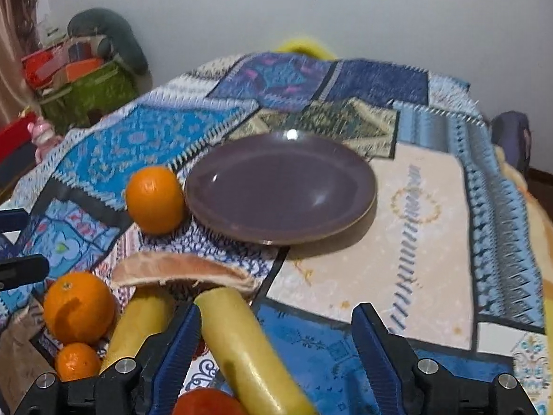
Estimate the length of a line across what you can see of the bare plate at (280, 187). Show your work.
Physical size ≈ 19.0 cm
Edges: (186, 201), (375, 177)
Size in the image = √((375 − 186)² + (201 − 177)²) = 191 px
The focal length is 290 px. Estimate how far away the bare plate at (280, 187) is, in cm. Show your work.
Distance = focal length × physical size ÷ size in the image = 290 × 19.0 ÷ 191 = 28.8 cm
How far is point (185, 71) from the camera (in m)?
1.36
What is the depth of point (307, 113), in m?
0.46
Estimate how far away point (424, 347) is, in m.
0.18
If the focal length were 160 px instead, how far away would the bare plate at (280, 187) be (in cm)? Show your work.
Distance = focal length × physical size ÷ size in the image = 160 × 19.0 ÷ 191 = 15.9 cm
